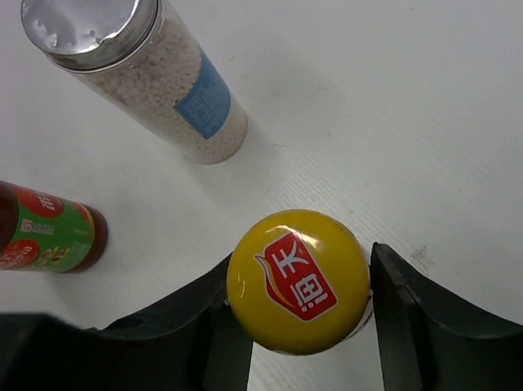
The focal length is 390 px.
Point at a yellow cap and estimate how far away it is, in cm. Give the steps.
Position in the image: (297, 281)
Edge pixels: (248, 333), (349, 232)
Apparent span = sqrt((349 - 248)**2 + (333 - 232)**2) = 143 px
Actual span ~ 3.4 cm
Depth = focal length * actual span / apparent span = 390 * 3.4 / 143 = 9.3 cm
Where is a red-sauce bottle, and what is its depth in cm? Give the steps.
Position in the image: (50, 233)
Edge pixels: (50, 270), (54, 196)
Apparent span = sqrt((54 - 50)**2 + (270 - 196)**2) = 74 px
Actual span ~ 4.9 cm
Depth = focal length * actual span / apparent span = 390 * 4.9 / 74 = 25.8 cm
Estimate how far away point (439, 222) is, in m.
0.271
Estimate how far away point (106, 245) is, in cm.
29.3
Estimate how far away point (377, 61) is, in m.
0.304
